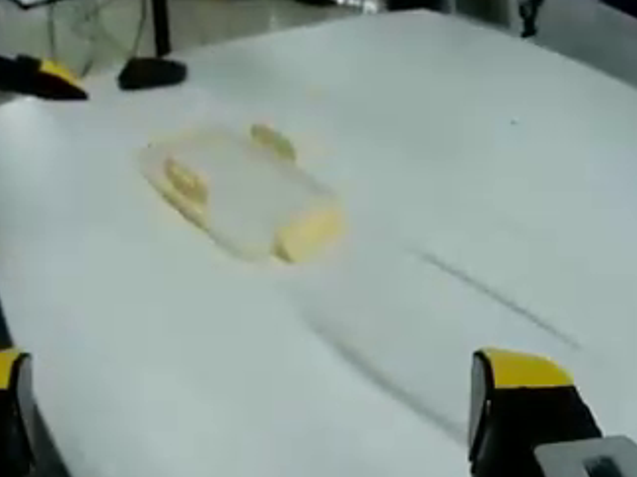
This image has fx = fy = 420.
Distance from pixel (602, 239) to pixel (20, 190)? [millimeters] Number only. 558
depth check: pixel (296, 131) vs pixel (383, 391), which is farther pixel (296, 131)
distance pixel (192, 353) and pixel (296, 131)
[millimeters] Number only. 285
